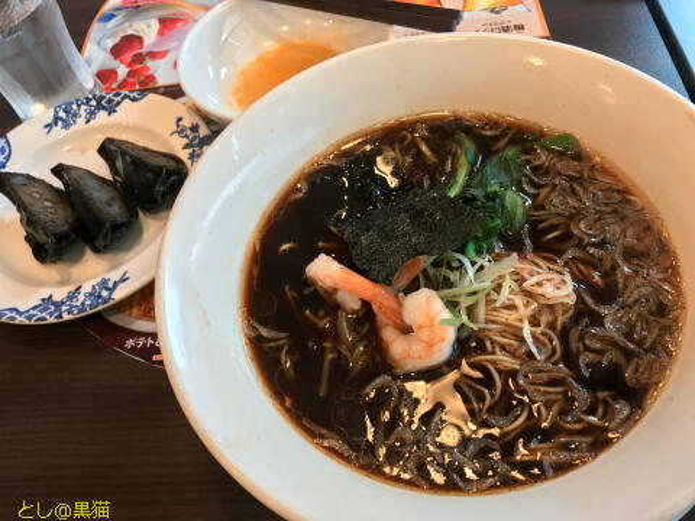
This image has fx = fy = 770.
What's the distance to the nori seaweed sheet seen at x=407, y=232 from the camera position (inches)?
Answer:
Maybe 12 inches.
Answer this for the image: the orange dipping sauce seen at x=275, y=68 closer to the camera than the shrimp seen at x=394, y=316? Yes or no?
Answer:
No.
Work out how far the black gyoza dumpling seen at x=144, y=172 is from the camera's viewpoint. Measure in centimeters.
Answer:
That's 37 centimeters.
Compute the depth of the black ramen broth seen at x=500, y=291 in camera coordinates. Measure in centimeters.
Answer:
About 31 centimeters.
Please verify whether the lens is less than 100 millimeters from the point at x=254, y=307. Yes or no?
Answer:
No.
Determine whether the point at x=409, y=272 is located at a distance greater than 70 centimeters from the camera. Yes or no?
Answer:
No.
